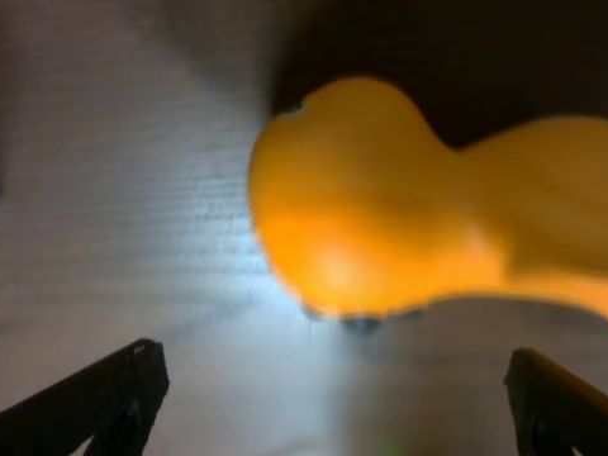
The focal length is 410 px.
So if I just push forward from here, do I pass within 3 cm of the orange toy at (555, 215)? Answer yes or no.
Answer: no
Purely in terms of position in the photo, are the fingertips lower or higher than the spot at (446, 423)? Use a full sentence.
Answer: The fingertips are higher in the photo.
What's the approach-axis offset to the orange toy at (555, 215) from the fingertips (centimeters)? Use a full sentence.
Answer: The gripper's remaining advance to be level with the orange toy at (555, 215) is 2.9 cm.
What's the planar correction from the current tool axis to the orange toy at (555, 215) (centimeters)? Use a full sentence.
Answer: To line the gripper up with the orange toy at (555, 215) in its own frame, it should move 5.9 cm to the right and 2.9 cm up.
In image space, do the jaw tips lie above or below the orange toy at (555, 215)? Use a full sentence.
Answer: In the picture, the jaw tips are below the orange toy at (555, 215).
